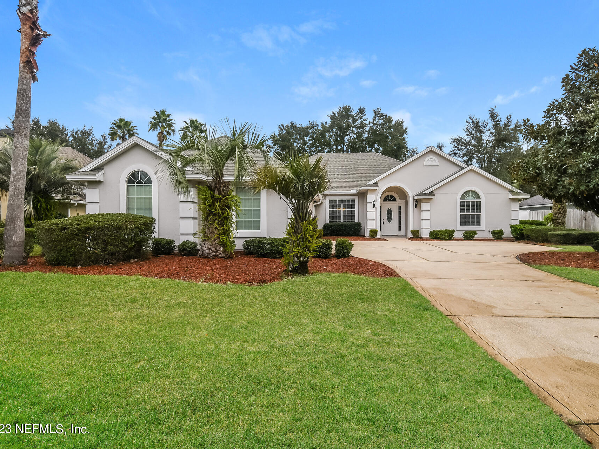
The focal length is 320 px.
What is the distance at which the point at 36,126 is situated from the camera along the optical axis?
43.2 metres

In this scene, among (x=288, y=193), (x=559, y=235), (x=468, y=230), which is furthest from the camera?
(x=468, y=230)

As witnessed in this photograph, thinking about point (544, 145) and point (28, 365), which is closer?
point (28, 365)

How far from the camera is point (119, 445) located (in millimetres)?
2249

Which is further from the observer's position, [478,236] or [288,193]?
[478,236]

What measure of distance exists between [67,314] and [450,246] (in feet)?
50.8

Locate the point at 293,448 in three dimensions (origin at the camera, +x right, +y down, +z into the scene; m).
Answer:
(-0.04, 1.53, 2.18)

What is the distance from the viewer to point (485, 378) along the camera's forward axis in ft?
10.4

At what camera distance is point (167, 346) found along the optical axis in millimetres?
3927

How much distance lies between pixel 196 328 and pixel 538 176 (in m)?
13.1

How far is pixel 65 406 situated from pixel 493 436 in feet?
11.1

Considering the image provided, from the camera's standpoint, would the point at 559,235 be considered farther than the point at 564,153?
Yes

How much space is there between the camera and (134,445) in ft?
7.37

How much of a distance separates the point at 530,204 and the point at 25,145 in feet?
129

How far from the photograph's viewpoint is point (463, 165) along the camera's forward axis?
817 inches

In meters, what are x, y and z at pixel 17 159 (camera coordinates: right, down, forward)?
(-7.94, -1.83, 9.30)

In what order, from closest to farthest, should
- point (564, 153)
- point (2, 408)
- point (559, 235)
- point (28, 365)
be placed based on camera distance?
point (2, 408) < point (28, 365) < point (564, 153) < point (559, 235)

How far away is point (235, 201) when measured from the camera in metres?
9.96

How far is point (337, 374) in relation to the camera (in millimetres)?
3236

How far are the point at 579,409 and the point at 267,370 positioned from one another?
2.80m

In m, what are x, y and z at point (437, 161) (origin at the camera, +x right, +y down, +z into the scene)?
(9.30, -4.26, 21.18)

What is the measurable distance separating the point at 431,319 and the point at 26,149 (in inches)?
453

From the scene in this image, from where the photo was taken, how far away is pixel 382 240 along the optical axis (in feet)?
62.4
